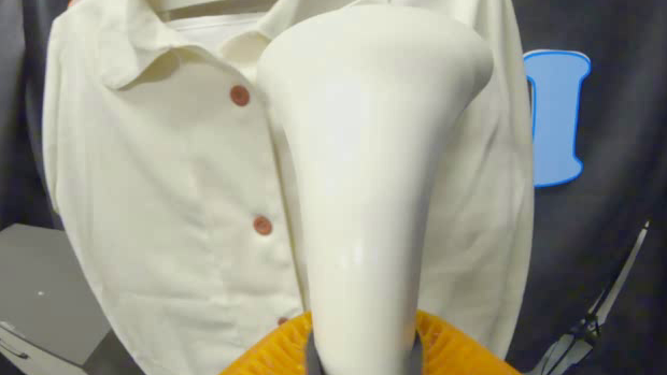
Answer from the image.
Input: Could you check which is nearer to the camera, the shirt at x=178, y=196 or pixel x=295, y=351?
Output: pixel x=295, y=351
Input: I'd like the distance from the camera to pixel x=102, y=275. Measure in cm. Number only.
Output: 27.5
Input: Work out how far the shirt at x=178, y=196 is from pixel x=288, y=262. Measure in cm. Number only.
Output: 9.8
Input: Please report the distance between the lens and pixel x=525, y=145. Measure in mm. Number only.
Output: 239
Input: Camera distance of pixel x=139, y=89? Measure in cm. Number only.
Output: 21.8
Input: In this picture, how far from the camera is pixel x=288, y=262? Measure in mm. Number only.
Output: 249
